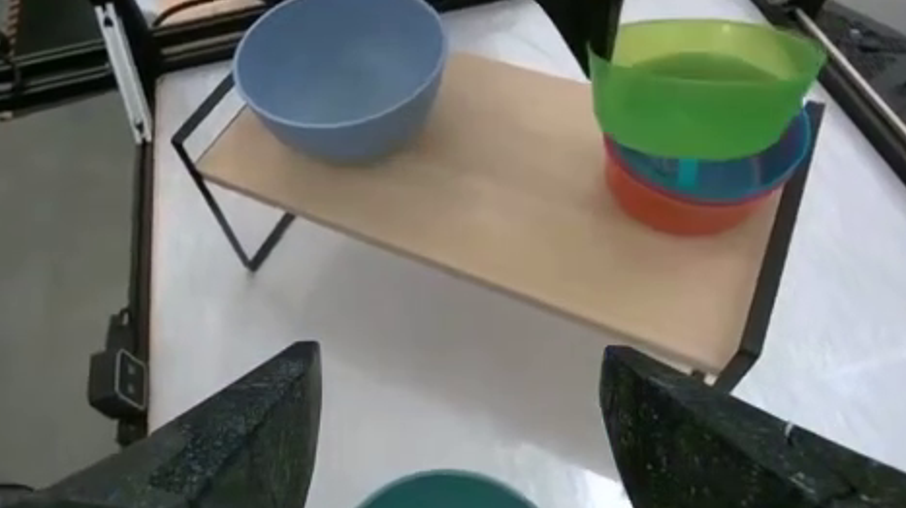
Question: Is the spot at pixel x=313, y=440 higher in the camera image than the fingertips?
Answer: no

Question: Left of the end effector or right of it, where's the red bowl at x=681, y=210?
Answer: right

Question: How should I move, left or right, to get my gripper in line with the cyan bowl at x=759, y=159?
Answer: right

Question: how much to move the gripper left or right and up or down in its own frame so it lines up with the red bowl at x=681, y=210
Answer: right: 6.1 inches, down: 1.9 inches

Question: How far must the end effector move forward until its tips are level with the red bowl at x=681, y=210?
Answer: approximately 10.7 inches

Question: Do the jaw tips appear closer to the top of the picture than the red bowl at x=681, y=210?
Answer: no

